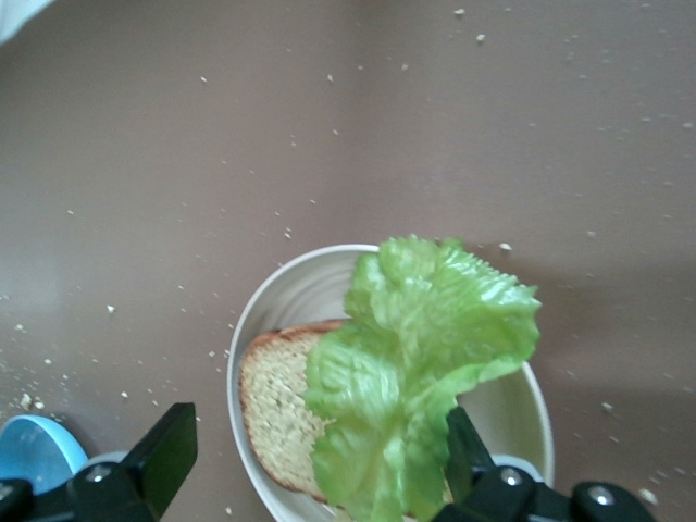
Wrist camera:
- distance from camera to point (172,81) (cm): 33.3
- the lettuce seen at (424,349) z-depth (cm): 15.1
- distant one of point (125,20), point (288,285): point (125,20)
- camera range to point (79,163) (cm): 40.3
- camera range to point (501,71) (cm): 21.2
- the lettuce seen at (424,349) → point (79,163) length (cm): 40.3
